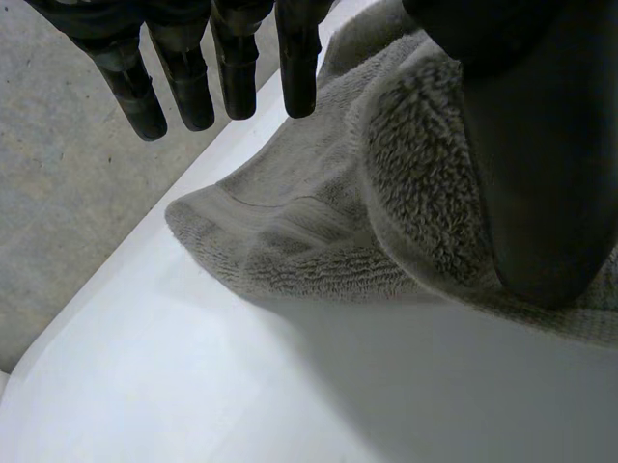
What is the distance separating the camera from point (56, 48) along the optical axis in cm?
54.8

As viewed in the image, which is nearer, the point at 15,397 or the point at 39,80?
the point at 15,397

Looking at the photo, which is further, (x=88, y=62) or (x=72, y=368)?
(x=88, y=62)

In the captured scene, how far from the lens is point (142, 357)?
0.31 m

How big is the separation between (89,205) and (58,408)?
35.7cm

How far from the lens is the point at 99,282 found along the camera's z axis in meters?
0.57

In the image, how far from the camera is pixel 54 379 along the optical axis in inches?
15.48

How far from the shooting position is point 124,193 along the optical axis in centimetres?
63.1

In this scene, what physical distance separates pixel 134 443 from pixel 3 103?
0.54m

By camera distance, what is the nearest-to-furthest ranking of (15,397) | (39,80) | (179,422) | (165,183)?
(179,422)
(15,397)
(39,80)
(165,183)

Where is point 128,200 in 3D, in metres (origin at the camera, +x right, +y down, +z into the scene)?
(-0.305, -0.058, 0.636)

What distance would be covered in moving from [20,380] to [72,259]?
0.19 meters

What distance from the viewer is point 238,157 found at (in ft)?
1.71

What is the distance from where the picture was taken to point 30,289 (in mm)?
592

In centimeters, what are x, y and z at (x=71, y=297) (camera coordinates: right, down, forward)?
(-39.4, 10.4, 62.2)

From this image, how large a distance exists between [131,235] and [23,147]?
196 millimetres

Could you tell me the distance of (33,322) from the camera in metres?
0.60

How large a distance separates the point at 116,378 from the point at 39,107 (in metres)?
0.46

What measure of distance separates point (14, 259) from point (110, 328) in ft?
1.05

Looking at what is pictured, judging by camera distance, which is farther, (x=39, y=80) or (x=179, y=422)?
(x=39, y=80)

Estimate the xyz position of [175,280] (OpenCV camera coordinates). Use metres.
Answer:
(-0.129, 0.044, 0.362)

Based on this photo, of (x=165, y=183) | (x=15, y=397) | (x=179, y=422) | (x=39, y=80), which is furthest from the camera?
(x=165, y=183)

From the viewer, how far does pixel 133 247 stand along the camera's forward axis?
0.57 metres
